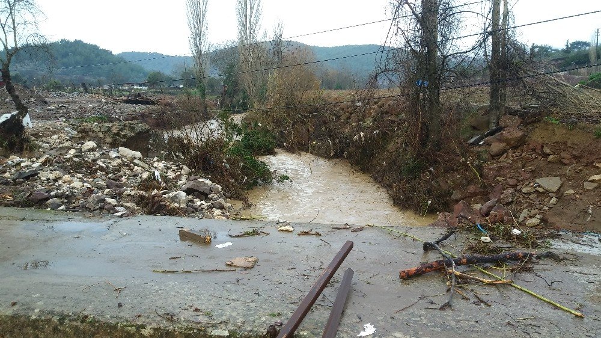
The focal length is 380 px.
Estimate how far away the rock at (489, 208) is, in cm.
566.8
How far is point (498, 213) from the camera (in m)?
4.619
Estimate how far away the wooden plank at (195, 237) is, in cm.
423.4
